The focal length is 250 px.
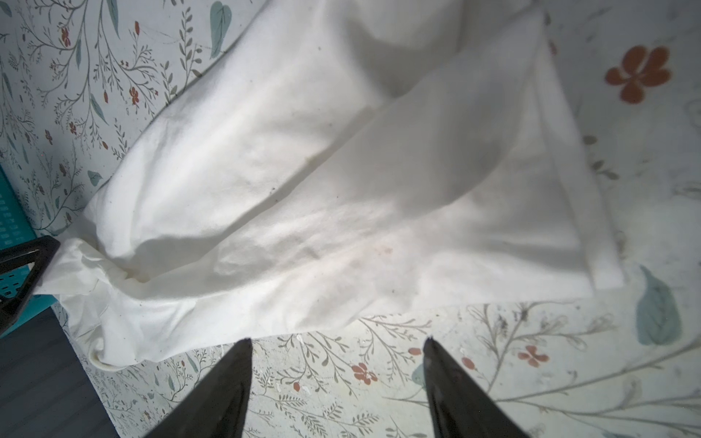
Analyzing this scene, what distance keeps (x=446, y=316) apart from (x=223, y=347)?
235mm

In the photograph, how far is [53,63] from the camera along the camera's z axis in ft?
0.850

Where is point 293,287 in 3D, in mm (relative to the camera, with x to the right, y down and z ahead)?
(-31, 48, 171)

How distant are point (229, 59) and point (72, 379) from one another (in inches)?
33.65

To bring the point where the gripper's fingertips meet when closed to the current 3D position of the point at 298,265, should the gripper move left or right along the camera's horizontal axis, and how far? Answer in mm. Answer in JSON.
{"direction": "left", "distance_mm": 24}

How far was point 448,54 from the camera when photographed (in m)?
0.110

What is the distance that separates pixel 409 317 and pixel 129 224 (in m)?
0.298

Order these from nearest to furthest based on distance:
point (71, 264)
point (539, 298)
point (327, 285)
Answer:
point (539, 298), point (327, 285), point (71, 264)

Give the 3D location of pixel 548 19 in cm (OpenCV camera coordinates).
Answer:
(8.1, -6.9, 9.4)

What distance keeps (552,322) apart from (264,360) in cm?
22.7

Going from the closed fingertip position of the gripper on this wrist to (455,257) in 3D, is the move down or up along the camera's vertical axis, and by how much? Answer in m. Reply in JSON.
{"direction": "up", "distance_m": 0.031}

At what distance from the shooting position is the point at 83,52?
0.231m

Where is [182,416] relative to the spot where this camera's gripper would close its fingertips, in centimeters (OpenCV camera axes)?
(-3.7, -0.3, -3.4)

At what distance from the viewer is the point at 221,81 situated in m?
0.146

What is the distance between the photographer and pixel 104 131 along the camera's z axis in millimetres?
253

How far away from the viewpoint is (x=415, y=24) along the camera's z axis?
0.368ft

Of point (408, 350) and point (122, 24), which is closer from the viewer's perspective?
point (408, 350)

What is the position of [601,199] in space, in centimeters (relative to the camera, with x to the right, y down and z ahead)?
(10.7, -0.6, 10.0)

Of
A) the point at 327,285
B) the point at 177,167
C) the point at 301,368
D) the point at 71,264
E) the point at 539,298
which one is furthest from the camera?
the point at 71,264

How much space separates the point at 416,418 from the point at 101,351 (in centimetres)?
42.7

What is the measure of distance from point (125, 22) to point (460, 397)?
30.6 cm

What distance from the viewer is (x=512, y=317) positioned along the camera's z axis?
12.8 cm

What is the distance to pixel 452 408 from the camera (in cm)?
7.2

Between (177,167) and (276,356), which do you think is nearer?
(177,167)

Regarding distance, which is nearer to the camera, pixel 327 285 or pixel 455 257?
pixel 455 257

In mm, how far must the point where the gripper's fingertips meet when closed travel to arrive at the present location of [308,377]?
150

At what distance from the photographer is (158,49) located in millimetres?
188
